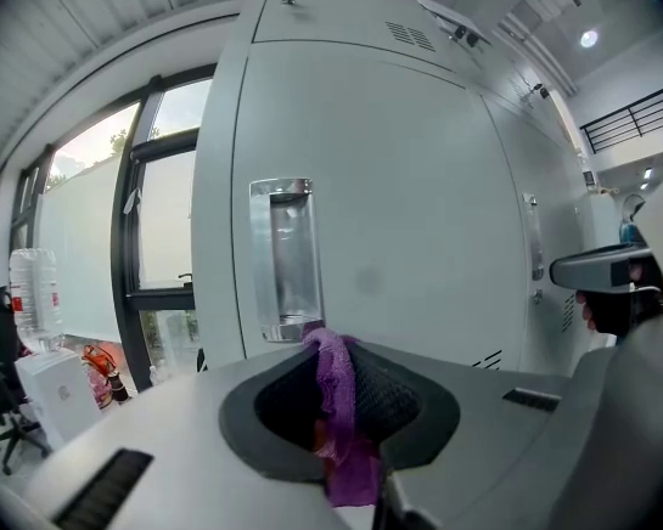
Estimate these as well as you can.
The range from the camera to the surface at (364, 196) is 12.1 centimetres.
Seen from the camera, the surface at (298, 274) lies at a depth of 11.5 centimetres.
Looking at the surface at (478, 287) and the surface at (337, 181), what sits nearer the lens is the surface at (337, 181).
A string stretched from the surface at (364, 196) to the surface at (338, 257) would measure 4.6 centimetres.
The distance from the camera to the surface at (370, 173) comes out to 12.2 centimetres.
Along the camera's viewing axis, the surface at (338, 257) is 11.9 centimetres out.
